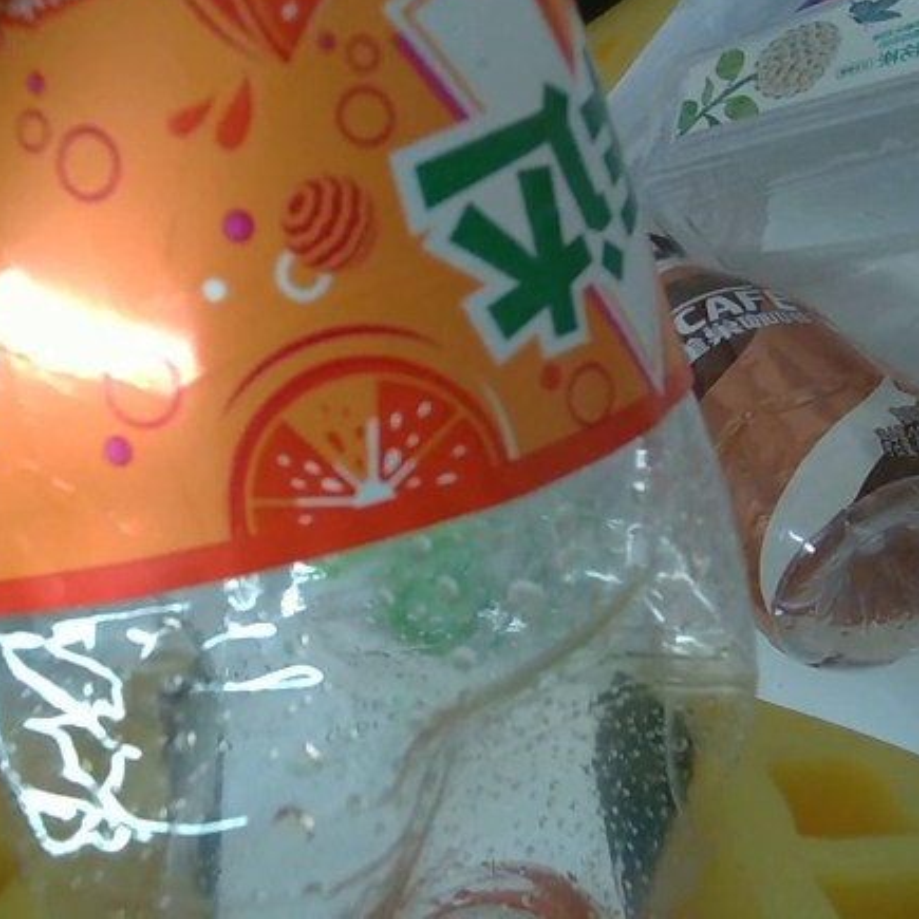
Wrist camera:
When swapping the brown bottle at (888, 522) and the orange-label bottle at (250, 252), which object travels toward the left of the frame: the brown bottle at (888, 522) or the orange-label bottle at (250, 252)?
the brown bottle
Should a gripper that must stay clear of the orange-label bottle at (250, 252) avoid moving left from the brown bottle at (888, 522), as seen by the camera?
yes
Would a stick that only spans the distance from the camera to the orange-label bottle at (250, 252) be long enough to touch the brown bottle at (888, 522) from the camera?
no
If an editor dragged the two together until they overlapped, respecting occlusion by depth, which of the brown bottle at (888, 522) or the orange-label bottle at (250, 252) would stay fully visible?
the orange-label bottle
